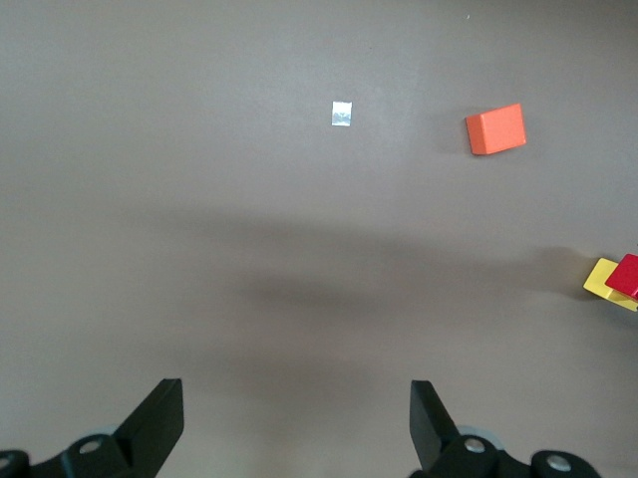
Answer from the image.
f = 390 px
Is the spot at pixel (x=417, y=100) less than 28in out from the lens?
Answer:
yes
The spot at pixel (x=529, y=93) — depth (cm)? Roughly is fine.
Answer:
I'd say 50cm.
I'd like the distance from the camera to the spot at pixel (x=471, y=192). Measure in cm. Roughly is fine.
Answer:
53cm or so.
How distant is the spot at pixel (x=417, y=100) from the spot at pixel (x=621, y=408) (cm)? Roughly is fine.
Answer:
That's roughly 58cm.
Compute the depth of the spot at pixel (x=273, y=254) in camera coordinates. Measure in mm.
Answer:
It's 544mm away.
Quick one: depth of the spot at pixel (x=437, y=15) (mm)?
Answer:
It's about 475mm away.
